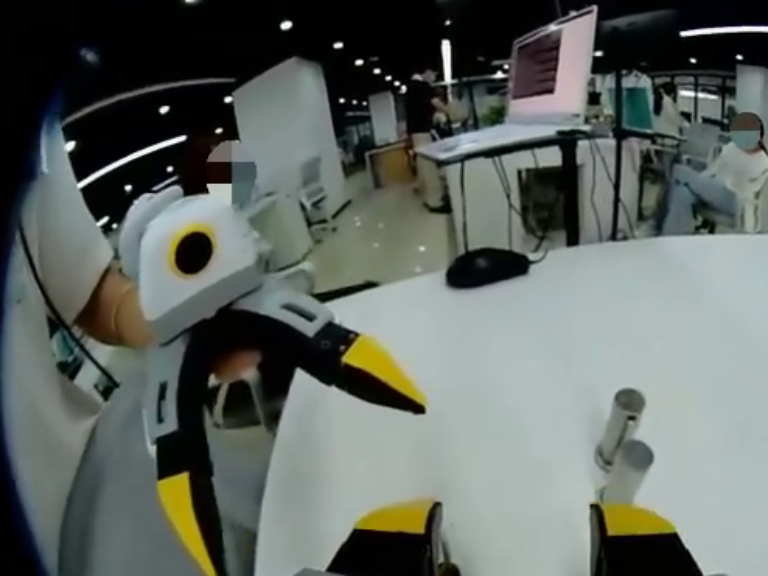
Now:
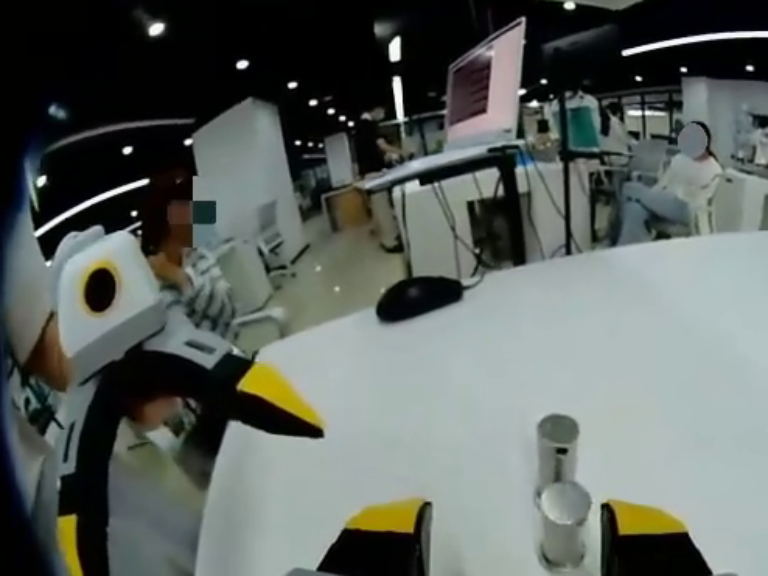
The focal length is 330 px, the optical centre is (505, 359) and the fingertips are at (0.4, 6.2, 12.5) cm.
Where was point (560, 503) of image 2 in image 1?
[631, 460]
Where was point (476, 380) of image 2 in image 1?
[544, 352]
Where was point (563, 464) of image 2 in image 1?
[628, 430]
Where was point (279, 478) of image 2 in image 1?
[350, 432]
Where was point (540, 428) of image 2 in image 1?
[616, 399]
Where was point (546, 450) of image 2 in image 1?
[618, 417]
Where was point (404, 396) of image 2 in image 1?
[478, 361]
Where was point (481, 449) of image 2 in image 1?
[549, 415]
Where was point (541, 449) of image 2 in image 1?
[614, 416]
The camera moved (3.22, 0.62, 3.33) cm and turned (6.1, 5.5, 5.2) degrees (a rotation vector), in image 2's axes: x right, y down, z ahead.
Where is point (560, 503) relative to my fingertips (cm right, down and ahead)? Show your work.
Same point in image 1: (631, 460)
Lens distortion: too large to triangulate
Depth by eye ≈ 11.4 cm
Right of the camera ≈ 2.1 cm
Down from the camera ≈ 5.4 cm
From the fingertips = (right, down, depth) - fingertips = (2.1, 5.4, 11.4) - (0.4, 6.2, 12.5) = (1.7, -0.8, -1.1) cm
Between the fingers? yes
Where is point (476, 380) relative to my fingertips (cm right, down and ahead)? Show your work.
Same point in image 1: (544, 352)
Lens distortion: small
Corrected for the turn = (544, 352) rotated by (-6.1, -5.5, -5.2) degrees = (513, 385)
Parallax in x = 513 - 476 = 37 px
Pixels from centre = 513 - 505 = 8 px
Depth = (focal length × move right - pixels from centre × move ahead) / parallax = (330 × 3.22 - 8 × 3.33) / 37 = (1062.6 - 26.64) / 37 = 1035.96 / 37 = 28.0 cm
Right of the camera = (x - centre x) × depth / focal length = (476 - 505) × 28.0 / 330 = -2.5 cm
Down from the camera = (y - centre y) × depth / focal length = (380 - 359) × 28.0 / 330 = 1.8 cm
From the fingertips = (right, down, depth) - fingertips = (-2.5, 1.8, 28.0) - (0.4, 6.2, 12.5) = (-2.9, -4.4, 15.5) cm
Between the fingers? no
